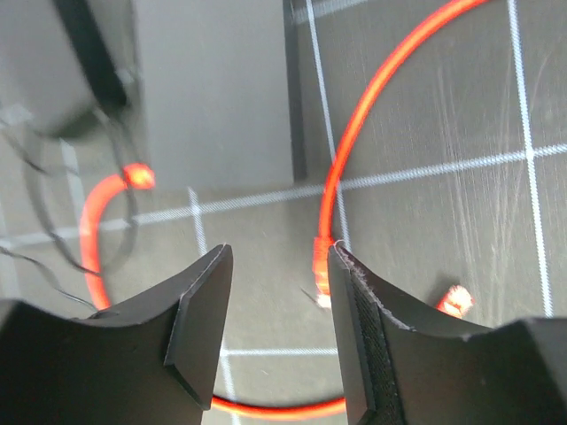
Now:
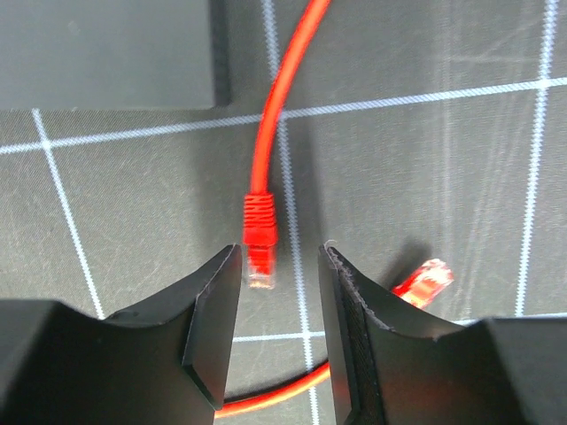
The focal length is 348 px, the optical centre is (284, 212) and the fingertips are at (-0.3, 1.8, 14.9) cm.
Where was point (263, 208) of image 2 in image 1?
[325, 246]
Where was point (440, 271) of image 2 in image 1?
[465, 297]
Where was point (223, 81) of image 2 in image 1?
[299, 159]
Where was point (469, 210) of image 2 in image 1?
[486, 249]
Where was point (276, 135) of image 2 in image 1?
[336, 199]
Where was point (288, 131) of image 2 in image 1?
[344, 196]
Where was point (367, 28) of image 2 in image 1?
[392, 127]
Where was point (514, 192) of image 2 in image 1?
[523, 235]
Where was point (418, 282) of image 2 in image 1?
[448, 305]
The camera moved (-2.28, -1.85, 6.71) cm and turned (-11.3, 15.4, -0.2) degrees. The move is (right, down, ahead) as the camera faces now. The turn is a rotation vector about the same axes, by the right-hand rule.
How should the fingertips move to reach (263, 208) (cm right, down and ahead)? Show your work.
Match in image 1: (325, 246)
Lens distortion: small
With the camera's turn undone = (325, 246) rotated by (11.3, -15.4, 0.2) degrees = (231, 177)
Disparity in x = 231 - 263 = -32 px
Pixels from centre = 231 - 284 = -53 px
Depth = (focal length · move right - pixels from centre · move ahead) / disparity = (348 · (-2.28) - (-53) · 6.71) / (-32) = (-793.44 - (-355.63)) / (-32) = -437.81 / (-32) = 13.7 cm
Right of the camera = (x - centre x) · depth / focal length = (263 - 284) · 13.7 / 348 = -0.8 cm
Down from the camera = (y - centre y) · depth / focal length = (208 - 212) · 13.7 / 348 = -0.2 cm
From the fingertips = (right, down, depth) - fingertips = (-0.8, -0.2, 13.7) - (-0.3, 1.8, 14.9) = (-0.5, -2.0, -1.2) cm
Is that point where the fingertips would close? no
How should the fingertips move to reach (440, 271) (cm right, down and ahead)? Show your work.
Match in image 1: (465, 297)
Lens distortion: small
With the camera's turn undone = (465, 297) rotated by (11.3, -15.4, 0.2) degrees = (355, 222)
Disparity in x = 355 - 440 = -85 px
Pixels from centre = 355 - 284 = 71 px
Depth = (focal length · move right - pixels from centre · move ahead) / disparity = (348 · (-2.28) - 71 · 6.71) / (-85) = (-793.44 - 476.41) / (-85) = -1269.85 / (-85) = 14.9 cm
Right of the camera = (x - centre x) · depth / focal length = (440 - 284) · 14.9 / 348 = 6.7 cm
Down from the camera = (y - centre y) · depth / focal length = (271 - 212) · 14.9 / 348 = 2.5 cm
From the fingertips = (right, down, depth) - fingertips = (6.7, 2.5, 14.9) - (-0.3, 1.8, 14.9) = (7.0, 0.7, 0.0) cm
Is that point where the fingertips would close? no
